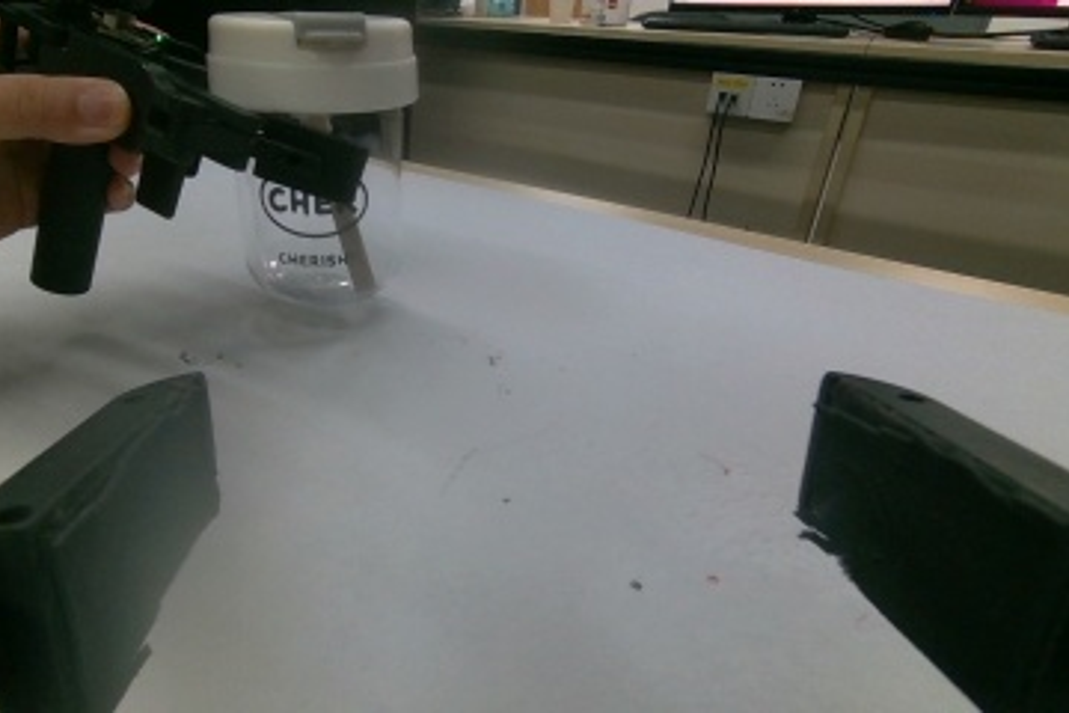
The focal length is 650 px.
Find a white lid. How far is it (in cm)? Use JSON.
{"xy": [295, 63], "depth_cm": 22.8}
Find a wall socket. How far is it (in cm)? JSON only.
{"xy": [764, 96], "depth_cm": 130.6}
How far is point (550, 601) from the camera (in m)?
0.169
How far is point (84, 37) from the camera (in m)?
0.208
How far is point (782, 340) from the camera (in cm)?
29.9
